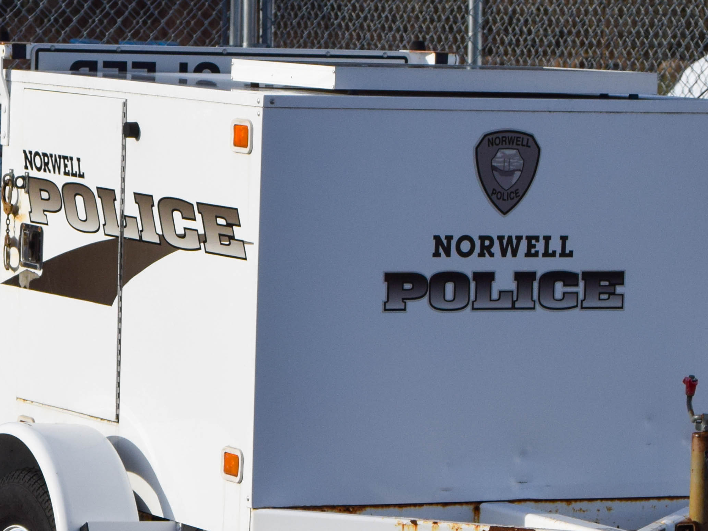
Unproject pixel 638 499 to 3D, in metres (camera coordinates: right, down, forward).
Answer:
(0.72, 0.59, 10.65)

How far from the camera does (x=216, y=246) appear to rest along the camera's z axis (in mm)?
10136

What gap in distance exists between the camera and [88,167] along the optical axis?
11157 mm

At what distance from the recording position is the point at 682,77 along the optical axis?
2614 centimetres

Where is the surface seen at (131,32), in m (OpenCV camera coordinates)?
(-1.99, -2.08, 37.80)

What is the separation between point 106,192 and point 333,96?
121cm

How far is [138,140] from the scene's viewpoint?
10727mm

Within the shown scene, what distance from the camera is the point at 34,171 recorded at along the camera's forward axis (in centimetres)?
1170

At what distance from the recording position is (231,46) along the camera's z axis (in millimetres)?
15305

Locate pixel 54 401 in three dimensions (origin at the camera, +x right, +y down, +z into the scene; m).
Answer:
(-0.82, 0.37, 11.55)

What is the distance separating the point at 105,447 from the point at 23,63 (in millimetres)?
1746

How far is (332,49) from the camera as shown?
1484 centimetres

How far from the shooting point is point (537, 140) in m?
10.3

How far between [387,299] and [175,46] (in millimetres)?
2947

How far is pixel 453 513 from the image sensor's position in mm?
10327

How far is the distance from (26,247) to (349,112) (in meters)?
2.02
